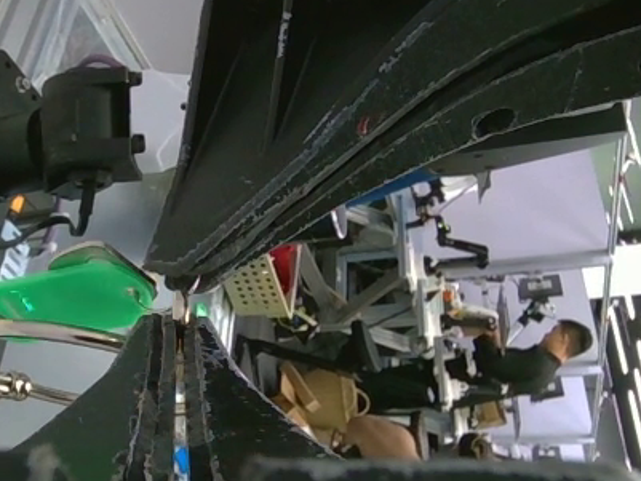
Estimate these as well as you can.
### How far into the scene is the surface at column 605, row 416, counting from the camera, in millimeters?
4281 mm or so.

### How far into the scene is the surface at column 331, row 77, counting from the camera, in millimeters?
160 mm or so.

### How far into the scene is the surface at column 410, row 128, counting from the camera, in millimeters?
156 mm or so.

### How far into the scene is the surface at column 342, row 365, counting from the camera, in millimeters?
2992 mm or so.

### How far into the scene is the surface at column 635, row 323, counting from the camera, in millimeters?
4061 mm or so.

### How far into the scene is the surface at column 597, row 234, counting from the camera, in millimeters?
3186 mm or so.

